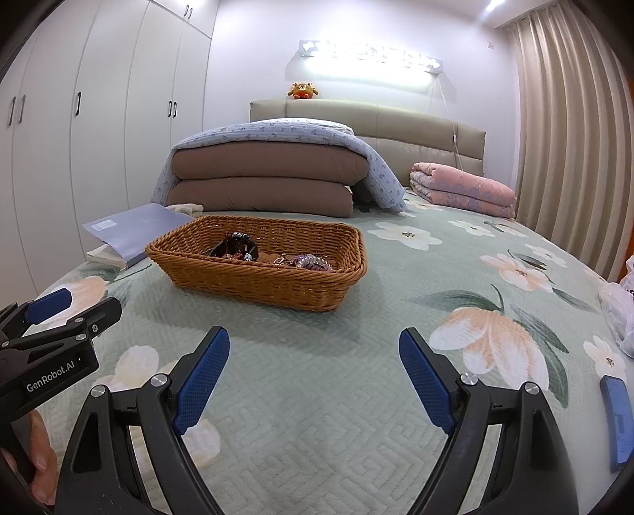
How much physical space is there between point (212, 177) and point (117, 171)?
0.872 metres

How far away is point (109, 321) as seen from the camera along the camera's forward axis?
12.4 centimetres

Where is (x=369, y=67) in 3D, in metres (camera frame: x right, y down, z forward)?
(0.428, -1.588, 1.453)

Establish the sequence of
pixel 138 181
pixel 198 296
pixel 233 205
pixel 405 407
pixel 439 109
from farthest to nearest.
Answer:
pixel 439 109 → pixel 138 181 → pixel 233 205 → pixel 198 296 → pixel 405 407

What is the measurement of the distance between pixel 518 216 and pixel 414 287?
2.089 metres

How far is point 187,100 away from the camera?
1.410 m

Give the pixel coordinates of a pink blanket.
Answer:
(463,190)

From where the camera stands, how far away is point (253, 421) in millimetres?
151

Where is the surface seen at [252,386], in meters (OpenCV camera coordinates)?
(-0.053, 0.103, 0.183)

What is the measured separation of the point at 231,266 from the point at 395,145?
1706 mm

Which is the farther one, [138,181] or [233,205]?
[138,181]

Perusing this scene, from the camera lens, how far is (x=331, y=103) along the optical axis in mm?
1490

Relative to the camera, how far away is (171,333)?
227 millimetres

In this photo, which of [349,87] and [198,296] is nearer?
[198,296]

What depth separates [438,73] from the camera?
136.6 cm

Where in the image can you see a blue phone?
[616,420]

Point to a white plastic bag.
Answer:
[622, 312]

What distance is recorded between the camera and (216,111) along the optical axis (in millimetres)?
1695

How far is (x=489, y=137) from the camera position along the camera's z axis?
1.527m

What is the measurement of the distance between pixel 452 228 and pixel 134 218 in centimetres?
92.1
